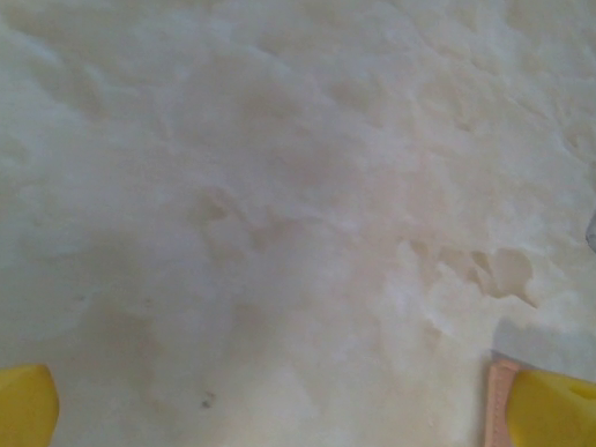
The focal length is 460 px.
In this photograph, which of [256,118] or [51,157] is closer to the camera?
[51,157]

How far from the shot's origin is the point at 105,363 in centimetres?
14.0

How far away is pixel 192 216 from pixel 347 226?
0.065 m

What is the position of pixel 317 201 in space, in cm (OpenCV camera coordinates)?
(0.8, -0.9, 18.9)

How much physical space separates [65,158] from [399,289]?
0.140m

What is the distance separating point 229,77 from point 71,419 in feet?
0.448

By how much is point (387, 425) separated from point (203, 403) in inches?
2.92

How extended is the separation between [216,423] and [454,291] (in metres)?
0.120

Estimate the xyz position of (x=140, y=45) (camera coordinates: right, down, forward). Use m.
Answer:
(-0.061, -0.069, 0.172)

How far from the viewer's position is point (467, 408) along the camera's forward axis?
196 mm

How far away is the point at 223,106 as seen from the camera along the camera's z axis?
0.181 metres

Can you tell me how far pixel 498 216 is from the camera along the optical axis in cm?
23.3

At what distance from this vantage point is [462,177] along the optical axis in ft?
0.753

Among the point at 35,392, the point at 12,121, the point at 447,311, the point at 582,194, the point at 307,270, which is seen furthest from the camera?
the point at 582,194

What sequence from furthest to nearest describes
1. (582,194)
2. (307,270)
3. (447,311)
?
(582,194), (447,311), (307,270)

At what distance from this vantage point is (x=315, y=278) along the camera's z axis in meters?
0.180

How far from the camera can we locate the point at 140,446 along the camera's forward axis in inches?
5.47

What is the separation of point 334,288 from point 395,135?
82 millimetres

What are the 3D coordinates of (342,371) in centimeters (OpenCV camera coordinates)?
(1.7, 5.7, 17.5)

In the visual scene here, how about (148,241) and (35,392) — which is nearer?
(35,392)

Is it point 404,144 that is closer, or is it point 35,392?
point 35,392

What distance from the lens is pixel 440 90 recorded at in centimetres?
23.8

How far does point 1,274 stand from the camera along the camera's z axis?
0.439ft
